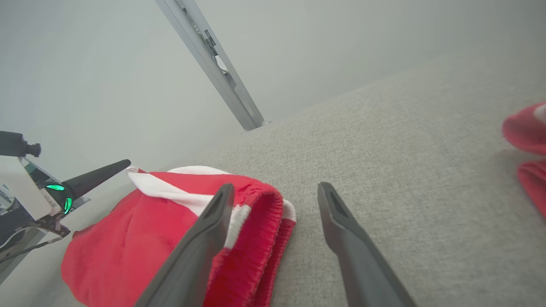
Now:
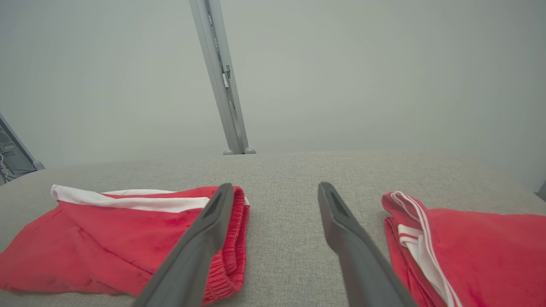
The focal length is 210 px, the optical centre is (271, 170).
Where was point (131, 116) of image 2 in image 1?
[140, 129]
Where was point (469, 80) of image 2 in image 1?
out of view
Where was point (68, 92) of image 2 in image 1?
[79, 127]
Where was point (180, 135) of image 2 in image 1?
[192, 132]
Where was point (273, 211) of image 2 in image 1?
[295, 203]
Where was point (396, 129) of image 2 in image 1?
[451, 29]
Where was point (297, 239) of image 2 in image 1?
hidden
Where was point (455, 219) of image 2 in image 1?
out of view
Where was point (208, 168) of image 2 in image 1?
[210, 161]
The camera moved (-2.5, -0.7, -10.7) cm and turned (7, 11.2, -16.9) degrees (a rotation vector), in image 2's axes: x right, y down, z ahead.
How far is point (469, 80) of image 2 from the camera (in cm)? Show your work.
In image 1: out of view, so can't triangulate
Depth by eye ≈ 51.0 cm
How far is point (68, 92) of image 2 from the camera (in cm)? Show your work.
In image 1: (79, 127)
Lens distortion: too large to triangulate
Depth by eye ≈ 71.6 cm
